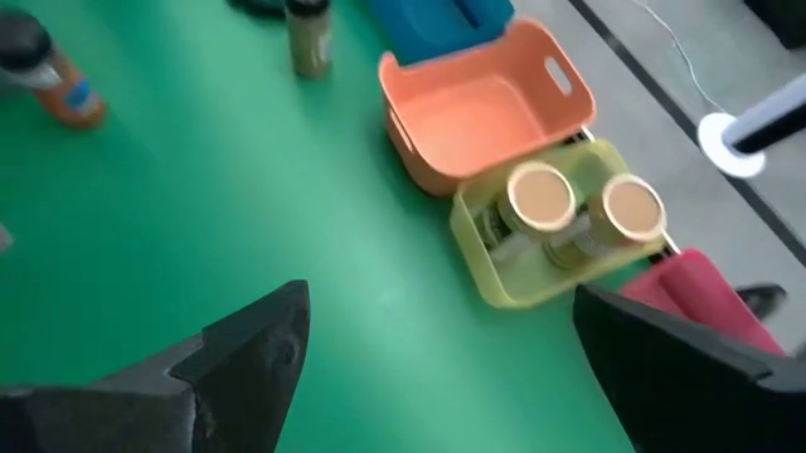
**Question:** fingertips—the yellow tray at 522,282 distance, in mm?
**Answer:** Measured from the fingertips, the yellow tray at 522,282 is 334 mm away.

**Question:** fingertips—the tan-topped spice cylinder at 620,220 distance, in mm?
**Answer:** Measured from the fingertips, the tan-topped spice cylinder at 620,220 is 290 mm away.

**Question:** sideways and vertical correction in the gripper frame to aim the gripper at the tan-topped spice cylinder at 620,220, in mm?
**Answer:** To center the tan-topped spice cylinder at 620,220 on the tool axis, the gripper moves 167 mm to the right and 60 mm down.

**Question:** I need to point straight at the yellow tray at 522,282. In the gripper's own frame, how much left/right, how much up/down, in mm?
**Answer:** To line the gripper up with the yellow tray at 522,282 in its own frame, it should move 105 mm to the right and 147 mm down.

